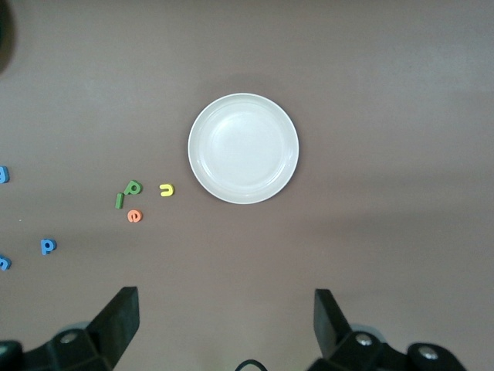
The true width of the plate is 0.20 m.
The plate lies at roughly 0.55 m from the camera.
